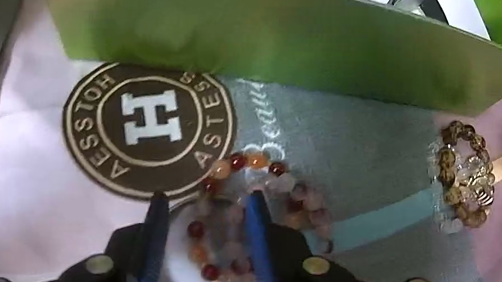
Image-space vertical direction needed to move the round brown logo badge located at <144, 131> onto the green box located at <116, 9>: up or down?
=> up
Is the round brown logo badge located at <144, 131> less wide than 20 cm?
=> yes
